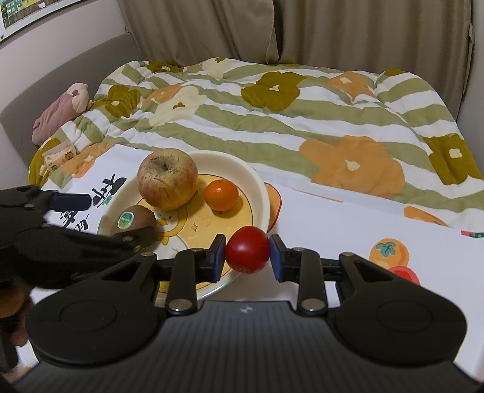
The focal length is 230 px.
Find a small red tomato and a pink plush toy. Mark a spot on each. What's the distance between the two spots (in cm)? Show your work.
Small red tomato: at (247, 247), depth ~ 12.6 cm
Pink plush toy: at (73, 102), depth ~ 79.2 cm
Offset in the image plane ~ 93.3 cm
Depth offset = 79.2 - 12.6 = 66.6 cm
Total distance = sqrt(offset in the image plane**2 + depth offset**2) = sqrt(93.3**2 + 66.6**2) = 114.6 cm
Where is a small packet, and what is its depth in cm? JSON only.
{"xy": [59, 154], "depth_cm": 69.3}
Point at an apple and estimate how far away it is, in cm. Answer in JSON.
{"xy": [167, 176], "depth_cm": 22.1}
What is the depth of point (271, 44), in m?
0.927
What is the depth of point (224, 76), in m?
1.065
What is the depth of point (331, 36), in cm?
88.0
